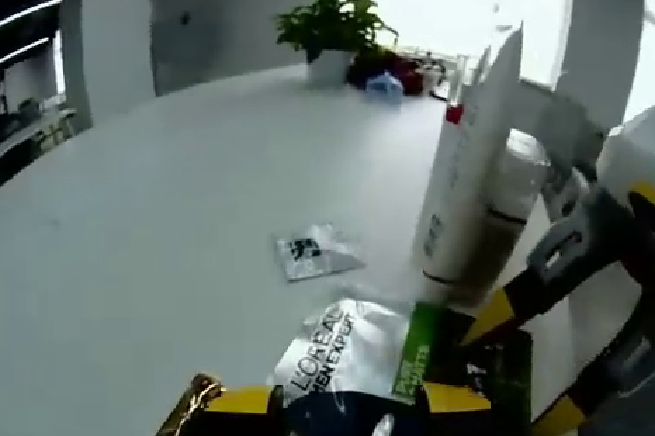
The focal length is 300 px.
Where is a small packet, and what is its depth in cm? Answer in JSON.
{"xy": [318, 251], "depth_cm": 24.6}
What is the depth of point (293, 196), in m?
0.308
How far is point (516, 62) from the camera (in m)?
0.087
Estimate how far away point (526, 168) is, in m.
0.136
